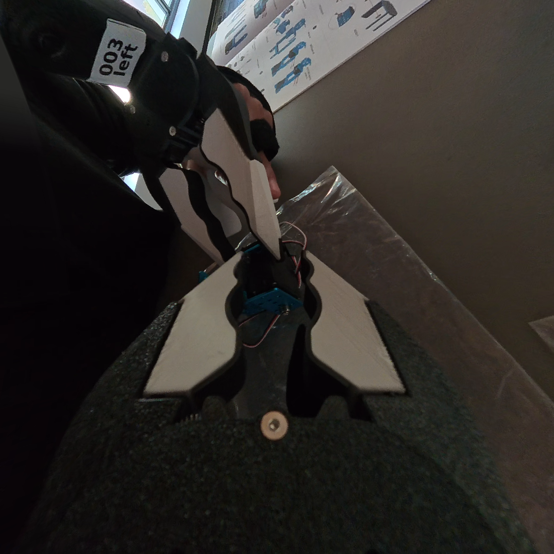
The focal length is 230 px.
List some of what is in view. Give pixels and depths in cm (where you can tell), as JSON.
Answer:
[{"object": "cable", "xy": [297, 260]}, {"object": "blue bracket", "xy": [269, 302], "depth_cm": 16.3}]

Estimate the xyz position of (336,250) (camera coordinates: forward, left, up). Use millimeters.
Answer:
(188, -48, 21)

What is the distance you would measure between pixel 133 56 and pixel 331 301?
197 mm

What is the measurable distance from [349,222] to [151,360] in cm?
16.9

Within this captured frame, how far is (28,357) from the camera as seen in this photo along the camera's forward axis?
184 mm

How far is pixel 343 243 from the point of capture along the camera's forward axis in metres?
0.186

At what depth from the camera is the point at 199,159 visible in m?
0.187

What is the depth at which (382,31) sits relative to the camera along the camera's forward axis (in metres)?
0.238

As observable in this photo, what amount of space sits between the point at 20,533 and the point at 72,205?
0.262 m

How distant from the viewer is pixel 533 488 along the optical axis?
101 mm

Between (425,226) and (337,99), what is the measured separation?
0.580ft

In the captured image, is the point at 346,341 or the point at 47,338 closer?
the point at 346,341

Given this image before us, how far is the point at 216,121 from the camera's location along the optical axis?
0.146m

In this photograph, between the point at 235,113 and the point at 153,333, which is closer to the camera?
the point at 153,333

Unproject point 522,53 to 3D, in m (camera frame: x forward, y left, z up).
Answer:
(0.161, -0.170, 0.155)

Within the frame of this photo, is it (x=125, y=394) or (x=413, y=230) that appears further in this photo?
(x=413, y=230)

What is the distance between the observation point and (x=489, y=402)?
0.116 meters

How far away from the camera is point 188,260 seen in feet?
0.958
